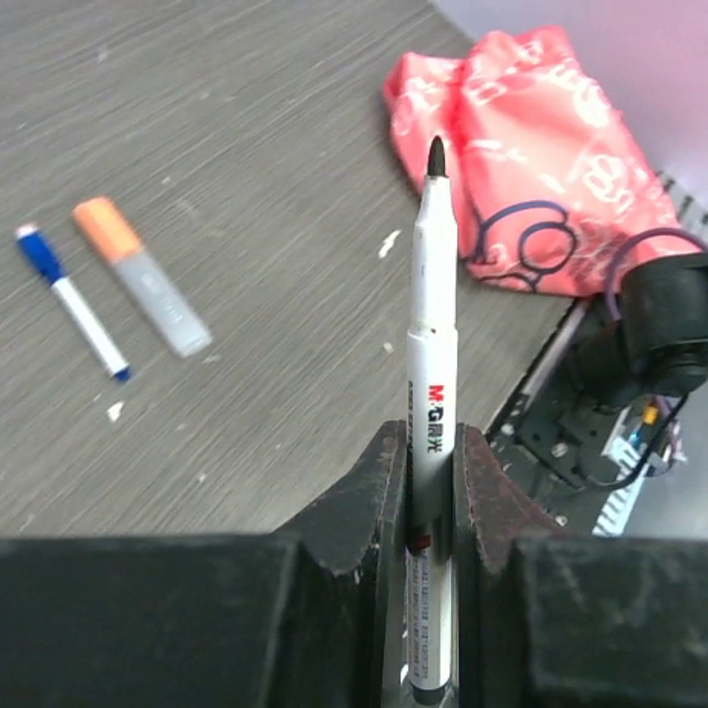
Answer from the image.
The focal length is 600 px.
If this scene were split into depth-ordered layers for compositing, would the layer for the white pen at (x=430, y=347) sit above the layer for the orange-ended pen at (x=98, y=217)?
a. yes
b. no
a
In a horizontally flipped copy of this photo, which side of the white pen at (x=430, y=347) would the orange-ended pen at (x=98, y=217) be on: left or right?
a. left
b. right
b
If the photo is revealed on screen with an upward wipe, which of the white pen at (x=430, y=347) or the orange-ended pen at (x=98, y=217) shows up first?
a. the white pen
b. the orange-ended pen
a
Rotating the image by a half turn, which half holds the orange-ended pen at (x=98, y=217), left or right?
a. left
b. right
b
Sorting the white pen at (x=430, y=347) and the orange-ended pen at (x=98, y=217) by pixel row counted from the top, smallest first, which ends up first in the list: the orange-ended pen at (x=98, y=217) or the white pen at (x=430, y=347)?
a. the orange-ended pen
b. the white pen
a
